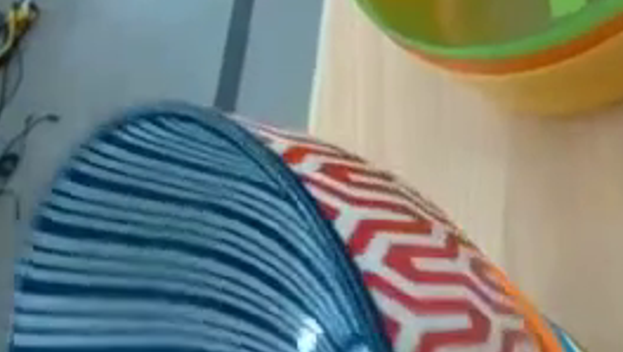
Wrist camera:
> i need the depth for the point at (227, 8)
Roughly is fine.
Estimated at 202 centimeters.
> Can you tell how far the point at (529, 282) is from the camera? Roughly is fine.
The camera is 23 centimeters from the point at (529, 282).
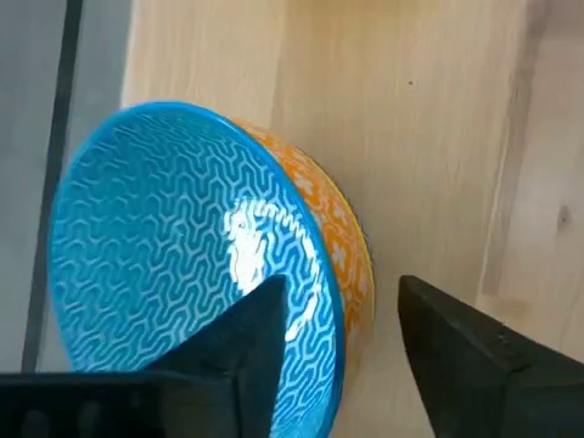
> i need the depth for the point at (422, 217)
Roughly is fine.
Estimated at 17 centimeters.
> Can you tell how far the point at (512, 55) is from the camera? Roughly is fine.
The camera is 29 centimeters from the point at (512, 55).
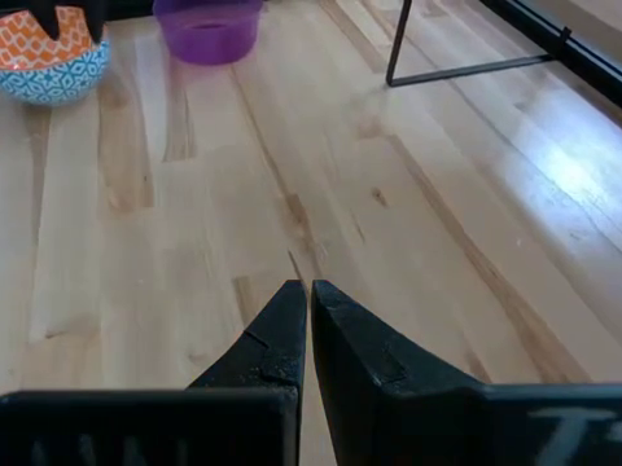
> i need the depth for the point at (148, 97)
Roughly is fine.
Estimated at 40 centimeters.
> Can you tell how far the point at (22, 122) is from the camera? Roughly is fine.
The camera is 37 centimeters from the point at (22, 122).
